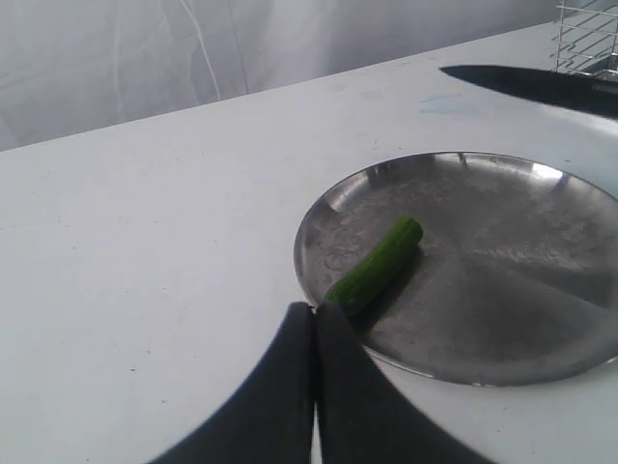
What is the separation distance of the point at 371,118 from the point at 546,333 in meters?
0.36

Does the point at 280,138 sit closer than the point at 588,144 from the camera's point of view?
No

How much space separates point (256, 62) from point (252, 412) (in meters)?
0.76

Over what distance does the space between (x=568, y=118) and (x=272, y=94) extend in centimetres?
39.4

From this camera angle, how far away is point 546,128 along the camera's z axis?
1.712ft

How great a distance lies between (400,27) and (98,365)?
2.270 feet

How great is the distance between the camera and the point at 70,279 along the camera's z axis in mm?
404

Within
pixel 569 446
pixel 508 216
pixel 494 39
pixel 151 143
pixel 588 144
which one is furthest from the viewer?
pixel 494 39

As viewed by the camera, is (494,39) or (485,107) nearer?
(485,107)

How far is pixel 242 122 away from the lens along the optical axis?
2.107 feet

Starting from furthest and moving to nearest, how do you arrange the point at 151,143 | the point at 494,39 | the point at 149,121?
the point at 494,39
the point at 149,121
the point at 151,143

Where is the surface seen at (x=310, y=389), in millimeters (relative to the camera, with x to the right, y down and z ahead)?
(0, 32, 85)

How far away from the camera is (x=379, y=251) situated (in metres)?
0.35

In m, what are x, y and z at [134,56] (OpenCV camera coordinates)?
(-0.264, -0.235, 0.731)

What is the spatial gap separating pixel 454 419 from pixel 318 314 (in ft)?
0.65

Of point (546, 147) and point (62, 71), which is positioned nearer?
point (546, 147)

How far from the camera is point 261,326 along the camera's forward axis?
0.33 meters

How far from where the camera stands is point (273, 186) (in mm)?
489

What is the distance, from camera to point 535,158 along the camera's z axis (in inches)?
18.64

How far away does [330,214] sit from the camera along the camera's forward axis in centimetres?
42.4

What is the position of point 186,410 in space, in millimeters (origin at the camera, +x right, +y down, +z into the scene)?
(-73, 120, 288)

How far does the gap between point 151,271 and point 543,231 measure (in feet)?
1.05

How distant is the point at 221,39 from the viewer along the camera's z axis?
0.75 meters
